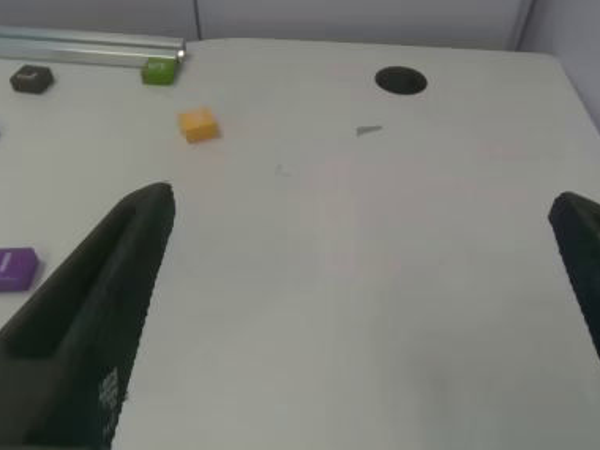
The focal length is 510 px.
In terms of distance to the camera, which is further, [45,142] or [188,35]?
[188,35]

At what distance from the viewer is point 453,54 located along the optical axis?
62.0 cm

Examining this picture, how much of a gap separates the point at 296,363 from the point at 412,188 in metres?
0.199

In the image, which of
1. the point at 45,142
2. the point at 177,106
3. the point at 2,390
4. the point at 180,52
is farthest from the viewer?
the point at 180,52

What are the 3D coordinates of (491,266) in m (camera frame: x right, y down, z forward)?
(0.150, 0.032, 0.394)

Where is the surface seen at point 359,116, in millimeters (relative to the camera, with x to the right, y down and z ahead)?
(62, -112, 529)

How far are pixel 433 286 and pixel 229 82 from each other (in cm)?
32.6

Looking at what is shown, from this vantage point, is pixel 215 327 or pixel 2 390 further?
pixel 215 327

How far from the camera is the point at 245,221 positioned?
0.423m

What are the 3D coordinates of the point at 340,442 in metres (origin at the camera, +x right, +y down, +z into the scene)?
(0.024, 0.128, 0.301)

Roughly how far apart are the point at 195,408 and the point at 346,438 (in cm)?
9.4

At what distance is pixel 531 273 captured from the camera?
1.279 feet

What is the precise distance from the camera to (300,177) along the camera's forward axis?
1.514 ft

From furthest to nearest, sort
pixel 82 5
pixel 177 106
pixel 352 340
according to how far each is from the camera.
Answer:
pixel 82 5
pixel 177 106
pixel 352 340

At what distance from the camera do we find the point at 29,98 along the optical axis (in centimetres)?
54.2

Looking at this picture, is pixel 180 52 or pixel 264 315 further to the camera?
pixel 180 52

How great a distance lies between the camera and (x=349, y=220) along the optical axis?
426 mm

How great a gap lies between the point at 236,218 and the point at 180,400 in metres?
0.157

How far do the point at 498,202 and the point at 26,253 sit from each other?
1.251 ft

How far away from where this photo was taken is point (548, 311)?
0.366 m

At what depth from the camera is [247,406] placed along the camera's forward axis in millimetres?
316

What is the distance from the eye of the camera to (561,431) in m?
0.306

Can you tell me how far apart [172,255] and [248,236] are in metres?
0.060
